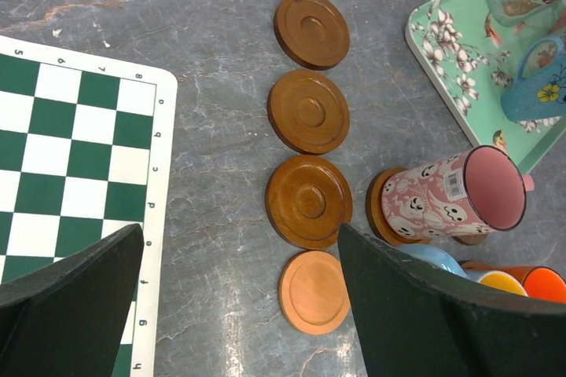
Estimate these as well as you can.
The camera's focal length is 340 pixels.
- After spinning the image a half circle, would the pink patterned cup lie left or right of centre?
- Left
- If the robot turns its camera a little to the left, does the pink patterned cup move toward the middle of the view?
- No
